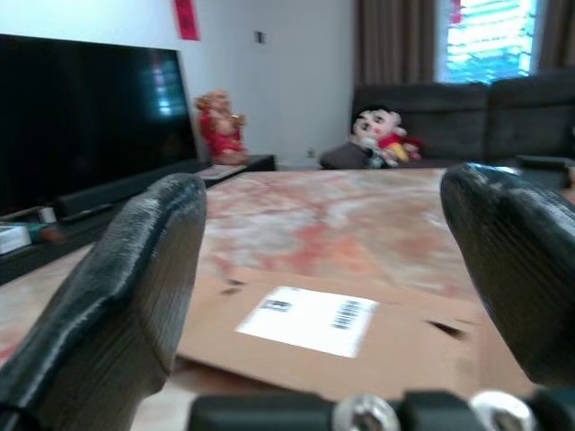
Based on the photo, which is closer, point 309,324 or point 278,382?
point 278,382

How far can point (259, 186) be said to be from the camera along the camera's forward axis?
0.891m

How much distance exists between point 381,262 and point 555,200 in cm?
38.6

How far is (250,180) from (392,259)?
0.570m

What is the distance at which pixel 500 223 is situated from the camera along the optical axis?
73mm

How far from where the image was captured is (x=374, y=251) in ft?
1.554

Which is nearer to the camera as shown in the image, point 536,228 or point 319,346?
point 536,228

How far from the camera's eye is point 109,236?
0.065 metres

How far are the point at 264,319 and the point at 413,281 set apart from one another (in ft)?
0.562

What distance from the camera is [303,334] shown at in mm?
305

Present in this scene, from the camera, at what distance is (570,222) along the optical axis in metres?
0.062

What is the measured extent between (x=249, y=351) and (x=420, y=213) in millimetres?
400

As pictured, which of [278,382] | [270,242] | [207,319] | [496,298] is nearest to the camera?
[496,298]

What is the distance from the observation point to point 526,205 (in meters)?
0.068

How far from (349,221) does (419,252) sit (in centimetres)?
15.1

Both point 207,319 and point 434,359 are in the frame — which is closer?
point 434,359

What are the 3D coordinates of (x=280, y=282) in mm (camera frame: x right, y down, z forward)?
(-5, 80, 403)

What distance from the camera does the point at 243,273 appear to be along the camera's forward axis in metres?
0.439

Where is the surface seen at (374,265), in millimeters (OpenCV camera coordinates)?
(107, 67, 439)

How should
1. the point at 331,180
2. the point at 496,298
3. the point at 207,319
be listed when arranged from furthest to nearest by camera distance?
the point at 331,180, the point at 207,319, the point at 496,298

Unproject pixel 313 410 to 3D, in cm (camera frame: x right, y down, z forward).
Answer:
(0.4, 2.7, 4.9)

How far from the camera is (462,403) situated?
50mm
